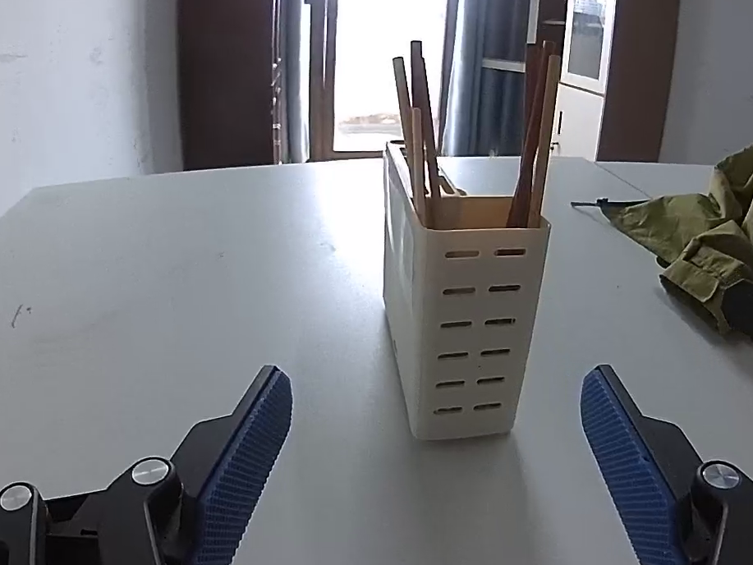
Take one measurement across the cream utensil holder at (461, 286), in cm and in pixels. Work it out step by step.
Actual size ≈ 16.6 cm
Edge pixels: (466, 195), (466, 436)
Size in the image = 436 − 195 = 241 px
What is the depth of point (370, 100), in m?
3.394
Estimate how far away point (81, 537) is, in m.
0.061
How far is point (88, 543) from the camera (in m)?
0.062
